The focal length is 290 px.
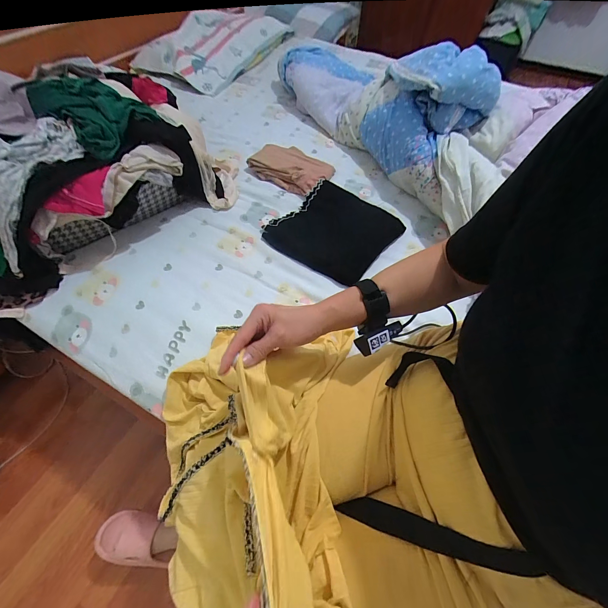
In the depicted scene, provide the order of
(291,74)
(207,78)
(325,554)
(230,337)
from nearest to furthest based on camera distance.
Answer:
(325,554) → (230,337) → (291,74) → (207,78)

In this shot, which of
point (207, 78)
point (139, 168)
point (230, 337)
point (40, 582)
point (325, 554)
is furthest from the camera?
point (207, 78)

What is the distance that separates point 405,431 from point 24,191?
2.525 feet

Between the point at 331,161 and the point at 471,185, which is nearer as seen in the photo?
the point at 471,185

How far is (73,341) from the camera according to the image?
0.617 meters

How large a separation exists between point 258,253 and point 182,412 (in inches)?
15.87

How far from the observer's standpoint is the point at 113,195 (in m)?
0.627

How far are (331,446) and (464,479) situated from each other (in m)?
0.160

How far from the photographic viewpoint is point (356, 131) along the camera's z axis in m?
0.966

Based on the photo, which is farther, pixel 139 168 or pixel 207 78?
pixel 207 78

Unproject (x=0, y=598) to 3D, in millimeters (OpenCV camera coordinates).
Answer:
(-795, 772, 764)

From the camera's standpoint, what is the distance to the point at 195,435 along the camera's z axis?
1.676ft

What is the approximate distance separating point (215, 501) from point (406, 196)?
2.913 feet

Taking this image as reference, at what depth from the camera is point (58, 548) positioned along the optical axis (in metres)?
0.804

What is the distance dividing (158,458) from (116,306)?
1.679 ft

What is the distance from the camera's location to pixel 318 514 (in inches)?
15.56

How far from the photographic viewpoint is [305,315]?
1.256 ft

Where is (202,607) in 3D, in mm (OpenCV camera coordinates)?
(-125, 373, 359)

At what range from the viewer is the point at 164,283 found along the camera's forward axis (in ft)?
2.228

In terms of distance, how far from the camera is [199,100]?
1.130 metres

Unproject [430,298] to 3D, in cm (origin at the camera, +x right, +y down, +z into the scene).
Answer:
(18.0, -0.8, 41.5)

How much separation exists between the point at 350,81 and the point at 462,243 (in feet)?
3.583

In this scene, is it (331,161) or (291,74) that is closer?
(331,161)
